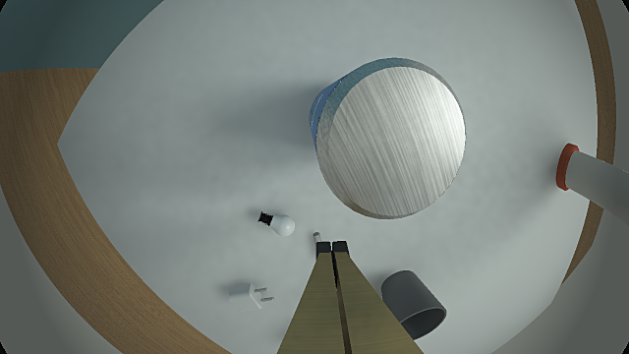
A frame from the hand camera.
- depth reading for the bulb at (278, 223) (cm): 20
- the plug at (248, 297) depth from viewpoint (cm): 23
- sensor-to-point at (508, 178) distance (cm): 22
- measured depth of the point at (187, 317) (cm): 28
